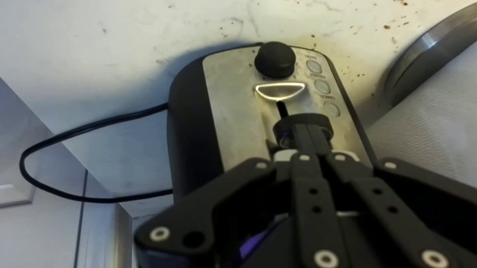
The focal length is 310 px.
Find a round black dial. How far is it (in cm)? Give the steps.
Position in the image: (276, 60)
Endpoints: (257, 53), (294, 67)
Apparent span = √((294 - 257)² + (67 - 53)²) = 40 px
Actual span ≈ 2.8 cm
Distance = focal length × actual span / apparent span = 310 × 2.8 / 40 = 21.7 cm
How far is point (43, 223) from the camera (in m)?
0.51
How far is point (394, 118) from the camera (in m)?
0.33
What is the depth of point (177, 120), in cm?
22.1
